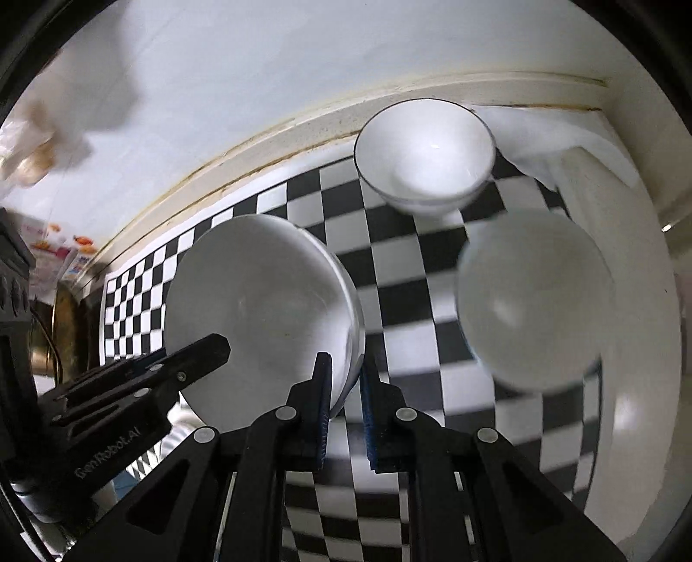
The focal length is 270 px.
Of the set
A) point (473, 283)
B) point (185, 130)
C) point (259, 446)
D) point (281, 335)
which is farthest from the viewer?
point (185, 130)

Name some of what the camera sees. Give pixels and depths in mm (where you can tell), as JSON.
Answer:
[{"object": "dark-rimmed bowl", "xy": [426, 156], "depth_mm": 228}, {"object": "large white plate", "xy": [533, 302]}]

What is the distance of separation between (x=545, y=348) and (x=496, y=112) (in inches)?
8.94

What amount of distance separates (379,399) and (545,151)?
26.7 centimetres

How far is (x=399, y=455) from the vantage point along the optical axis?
6.3cm

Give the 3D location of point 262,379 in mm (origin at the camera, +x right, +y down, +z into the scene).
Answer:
(-55, 56, 164)

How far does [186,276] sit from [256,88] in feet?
0.664

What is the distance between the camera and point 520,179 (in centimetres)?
19.4

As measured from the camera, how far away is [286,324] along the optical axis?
16.6cm

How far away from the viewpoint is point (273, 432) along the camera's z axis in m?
0.067

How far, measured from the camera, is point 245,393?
0.509 feet

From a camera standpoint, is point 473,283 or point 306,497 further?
point 306,497

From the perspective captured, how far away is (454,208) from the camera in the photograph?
17.8cm

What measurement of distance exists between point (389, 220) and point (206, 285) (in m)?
0.164

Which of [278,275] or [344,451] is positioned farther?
[344,451]

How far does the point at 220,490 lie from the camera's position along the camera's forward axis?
5.3 cm

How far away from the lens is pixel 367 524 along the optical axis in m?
0.190

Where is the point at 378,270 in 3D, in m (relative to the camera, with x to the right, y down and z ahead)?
(0.028, -0.021, 0.232)
